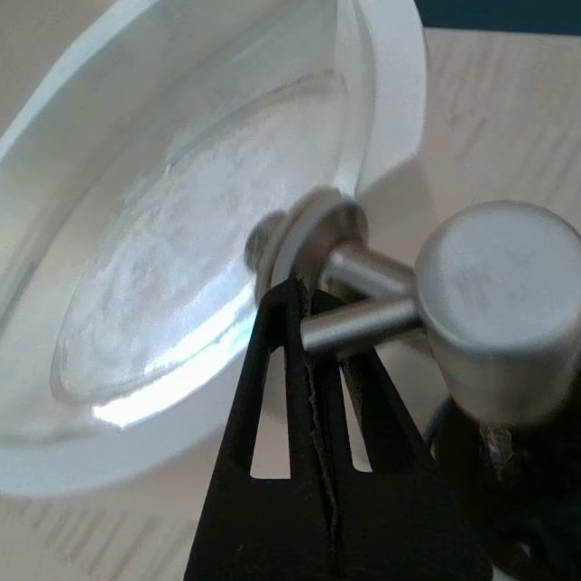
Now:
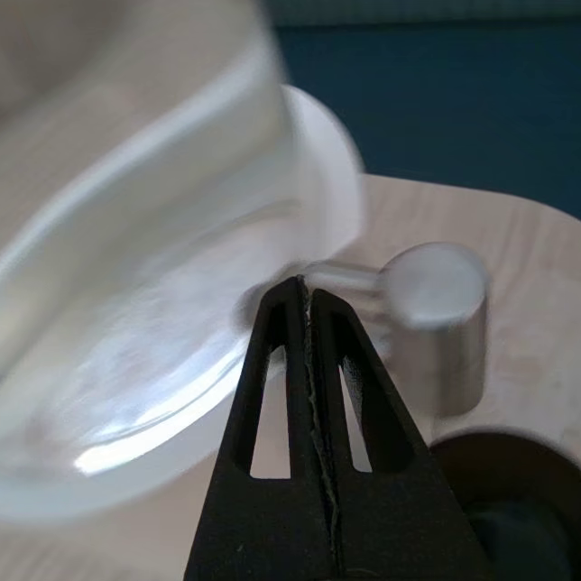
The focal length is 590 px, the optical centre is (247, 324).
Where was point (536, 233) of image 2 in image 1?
out of view
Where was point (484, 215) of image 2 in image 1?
[571, 67]
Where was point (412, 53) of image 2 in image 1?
out of view
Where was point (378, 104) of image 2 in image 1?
out of view
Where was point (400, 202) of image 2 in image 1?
[466, 60]
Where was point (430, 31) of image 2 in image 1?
out of view
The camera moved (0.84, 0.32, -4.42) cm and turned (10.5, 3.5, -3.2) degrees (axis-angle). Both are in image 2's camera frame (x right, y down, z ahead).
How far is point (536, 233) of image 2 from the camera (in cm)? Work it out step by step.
Match in image 1: out of view, so can't triangulate
Depth by eye ≈ 44.1 cm
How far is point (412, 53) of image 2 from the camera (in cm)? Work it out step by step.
Match in image 1: out of view, so can't triangulate
Depth by eye ≈ 105.3 cm
